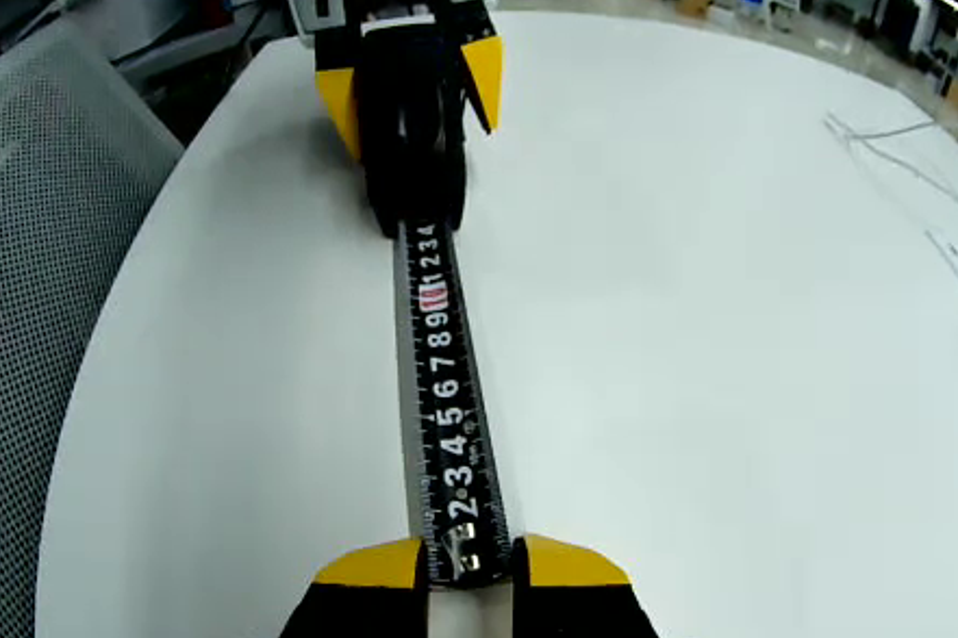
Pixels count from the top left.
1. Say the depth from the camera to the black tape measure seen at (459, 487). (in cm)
12.6
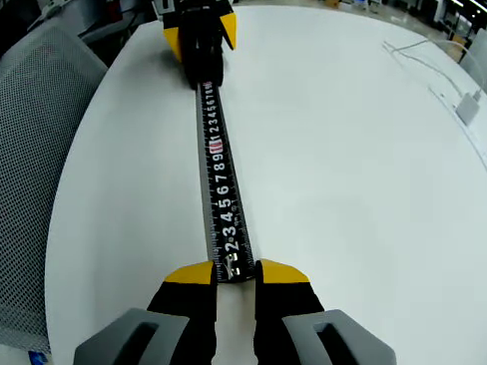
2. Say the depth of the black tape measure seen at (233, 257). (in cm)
11.8
